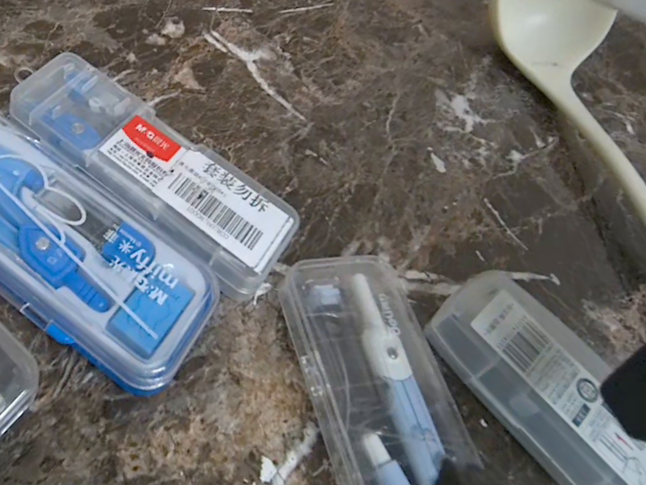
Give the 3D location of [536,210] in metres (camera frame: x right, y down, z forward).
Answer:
(0.095, -0.017, 0.335)

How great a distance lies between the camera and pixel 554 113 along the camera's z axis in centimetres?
38.8

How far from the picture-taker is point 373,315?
241mm

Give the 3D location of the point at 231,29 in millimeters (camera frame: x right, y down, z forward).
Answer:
(-49, -108, 319)

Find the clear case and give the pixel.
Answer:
(377, 433)

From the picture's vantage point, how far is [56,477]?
0.177 metres

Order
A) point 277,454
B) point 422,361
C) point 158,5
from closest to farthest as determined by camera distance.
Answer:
1. point 277,454
2. point 422,361
3. point 158,5

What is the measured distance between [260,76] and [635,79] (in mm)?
252

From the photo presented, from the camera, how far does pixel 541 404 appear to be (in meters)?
0.249

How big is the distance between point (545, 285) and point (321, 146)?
4.31 inches

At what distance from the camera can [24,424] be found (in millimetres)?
178

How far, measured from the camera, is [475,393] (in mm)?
259

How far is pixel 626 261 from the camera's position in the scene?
34.1 cm

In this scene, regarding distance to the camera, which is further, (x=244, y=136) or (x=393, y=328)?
(x=244, y=136)

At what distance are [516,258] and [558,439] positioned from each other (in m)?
0.085

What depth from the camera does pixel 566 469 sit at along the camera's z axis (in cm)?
24.9

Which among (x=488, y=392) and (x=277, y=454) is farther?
(x=488, y=392)

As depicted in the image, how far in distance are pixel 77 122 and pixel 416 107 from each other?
0.614ft
